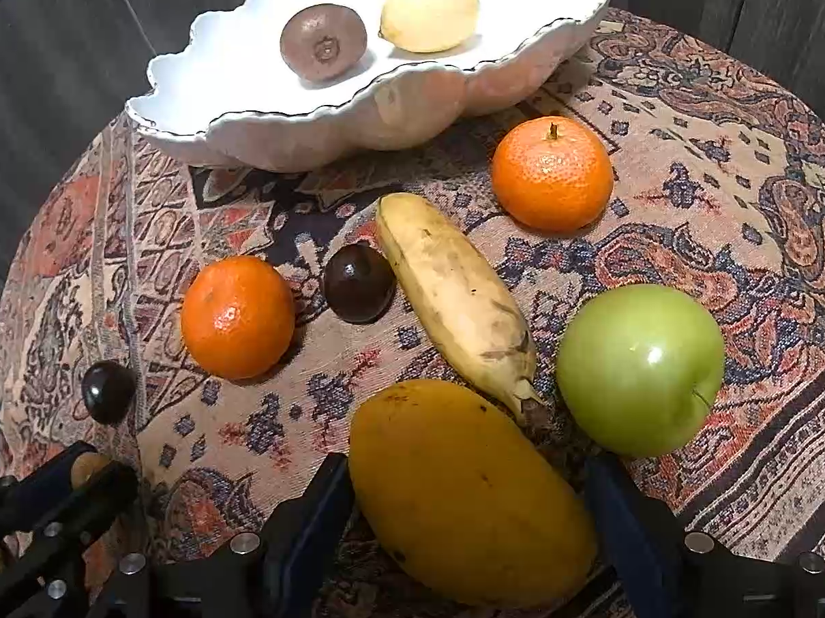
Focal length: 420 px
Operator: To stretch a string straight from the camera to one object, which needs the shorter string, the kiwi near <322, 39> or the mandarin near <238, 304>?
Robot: the mandarin
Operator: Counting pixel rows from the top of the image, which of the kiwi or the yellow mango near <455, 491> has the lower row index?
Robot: the kiwi
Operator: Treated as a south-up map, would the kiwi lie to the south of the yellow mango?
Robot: yes
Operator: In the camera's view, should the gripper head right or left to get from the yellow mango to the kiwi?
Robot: left
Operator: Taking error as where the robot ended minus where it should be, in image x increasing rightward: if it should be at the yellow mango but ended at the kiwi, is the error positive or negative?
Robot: negative
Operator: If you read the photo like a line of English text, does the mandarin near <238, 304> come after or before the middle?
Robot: before
